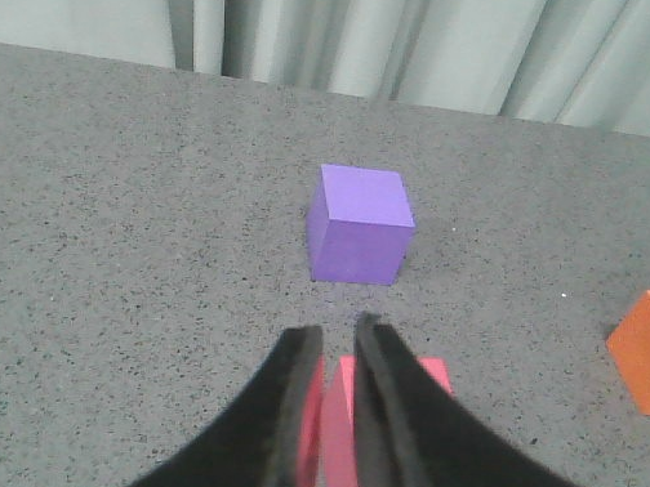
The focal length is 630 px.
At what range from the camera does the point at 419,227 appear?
52.2 centimetres

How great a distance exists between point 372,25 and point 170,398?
418 mm

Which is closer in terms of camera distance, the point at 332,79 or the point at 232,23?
the point at 232,23

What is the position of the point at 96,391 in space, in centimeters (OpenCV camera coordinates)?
(-12.7, 8.2, 36.1)

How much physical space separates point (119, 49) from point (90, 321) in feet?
1.065

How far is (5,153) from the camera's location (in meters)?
0.485

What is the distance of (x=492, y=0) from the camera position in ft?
2.005

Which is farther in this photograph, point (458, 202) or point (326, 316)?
point (458, 202)

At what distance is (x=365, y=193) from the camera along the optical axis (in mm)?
442

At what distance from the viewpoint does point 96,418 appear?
0.350 m

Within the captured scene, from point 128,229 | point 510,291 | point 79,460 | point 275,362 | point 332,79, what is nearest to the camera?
point 275,362

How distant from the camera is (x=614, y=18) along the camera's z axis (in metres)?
0.632

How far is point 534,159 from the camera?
63.9cm

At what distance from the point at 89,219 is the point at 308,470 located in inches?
15.76

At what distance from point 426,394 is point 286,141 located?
500 millimetres

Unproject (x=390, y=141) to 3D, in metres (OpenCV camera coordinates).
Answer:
(0.063, -0.100, 0.609)

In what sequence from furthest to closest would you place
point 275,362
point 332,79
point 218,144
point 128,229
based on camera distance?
point 332,79, point 218,144, point 128,229, point 275,362

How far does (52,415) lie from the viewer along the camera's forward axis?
0.346 m

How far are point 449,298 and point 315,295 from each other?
4.04 inches

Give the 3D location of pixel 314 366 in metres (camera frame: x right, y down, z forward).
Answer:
(-0.002, 0.020, 0.102)

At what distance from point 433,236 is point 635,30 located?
33.1 cm

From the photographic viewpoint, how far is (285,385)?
0.307ft
